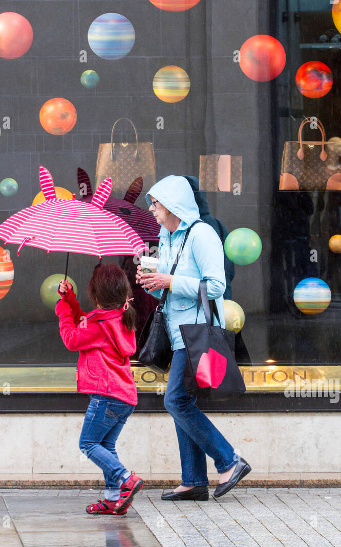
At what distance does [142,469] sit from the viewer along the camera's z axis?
37.8 ft

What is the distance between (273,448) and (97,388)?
85.0 inches

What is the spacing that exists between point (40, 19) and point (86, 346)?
3.51m

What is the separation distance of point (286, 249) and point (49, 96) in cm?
212

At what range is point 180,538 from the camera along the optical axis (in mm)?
8979

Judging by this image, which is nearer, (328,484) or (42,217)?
(42,217)

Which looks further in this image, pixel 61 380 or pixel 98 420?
pixel 61 380

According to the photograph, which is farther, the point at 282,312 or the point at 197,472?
the point at 282,312

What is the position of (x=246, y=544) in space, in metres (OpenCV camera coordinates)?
(0.40, 1.43, 8.84)

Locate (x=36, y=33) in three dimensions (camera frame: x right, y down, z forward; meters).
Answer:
(-1.00, -1.79, 12.53)

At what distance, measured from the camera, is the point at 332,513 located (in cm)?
1014

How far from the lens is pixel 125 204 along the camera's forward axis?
12.1 meters

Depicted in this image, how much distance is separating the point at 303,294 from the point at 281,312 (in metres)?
0.21

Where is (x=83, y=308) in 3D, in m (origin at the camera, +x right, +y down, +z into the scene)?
(-0.65, 0.26, 12.57)

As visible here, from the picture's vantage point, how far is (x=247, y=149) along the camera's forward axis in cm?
1262

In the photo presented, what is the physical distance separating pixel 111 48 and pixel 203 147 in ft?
3.32

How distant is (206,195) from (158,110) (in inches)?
28.6

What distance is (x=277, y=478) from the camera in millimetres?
11538

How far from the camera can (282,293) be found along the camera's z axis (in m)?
12.6

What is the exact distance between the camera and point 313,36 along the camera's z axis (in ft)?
41.3

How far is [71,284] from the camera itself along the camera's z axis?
12636 millimetres
